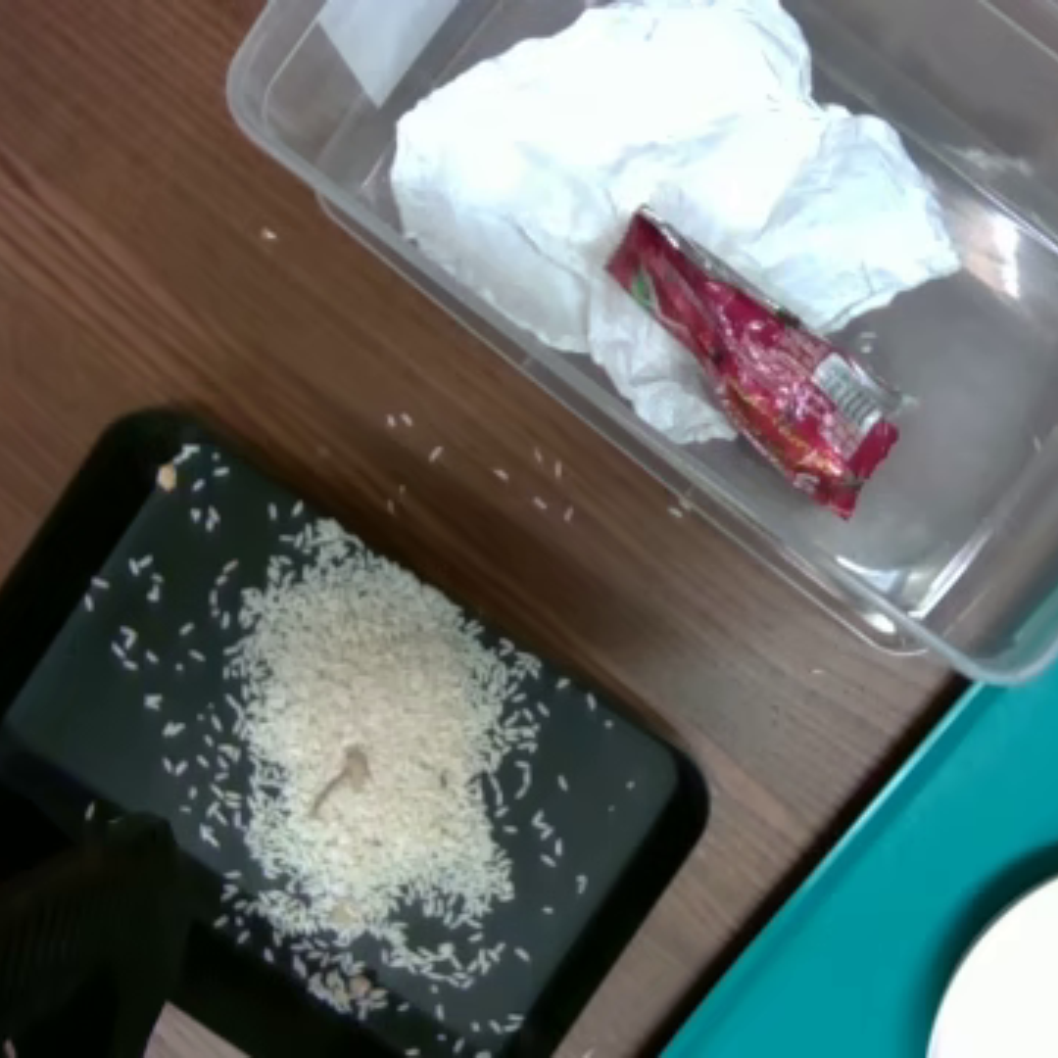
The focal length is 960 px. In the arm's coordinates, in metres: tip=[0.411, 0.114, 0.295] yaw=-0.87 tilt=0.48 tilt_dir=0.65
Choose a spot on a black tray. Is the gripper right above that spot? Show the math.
Black tray: pixel (33, 747)
Where the gripper would land: (625, 631)
Offset right in the image ≈ -0.244 m
Offset up in the image ≈ -0.052 m
Image right, in the arm's axes = (cos(yaw), sin(yaw)) = (cos(-0.87), sin(-0.87)) = (0.645, -0.764)
Image up, in the arm's axes = (-sin(yaw), cos(yaw)) = (0.764, 0.645)
Move = offset right * image right + offset up * image up = -0.244 * (0.645, -0.764) + (-0.052) * (0.764, 0.645) = (-0.197, 0.153) m
Goal = tip + move = (0.411, 0.114) + (-0.197, 0.153) = (0.214, 0.267) m
Distance to move = sqrt((-0.197)^2 + 0.153^2) = 0.249 m
Lined up (within 0.02 m)? 0.249 >= 0.02, so no
